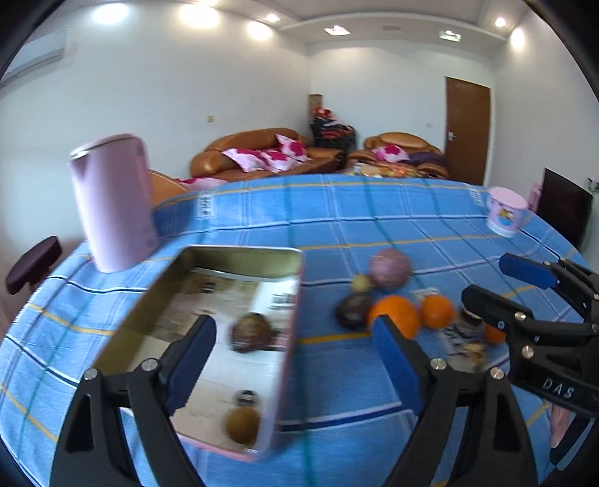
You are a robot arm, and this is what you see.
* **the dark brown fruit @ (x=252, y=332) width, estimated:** 3.6 cm.
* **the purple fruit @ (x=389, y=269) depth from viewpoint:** 22.5 cm.
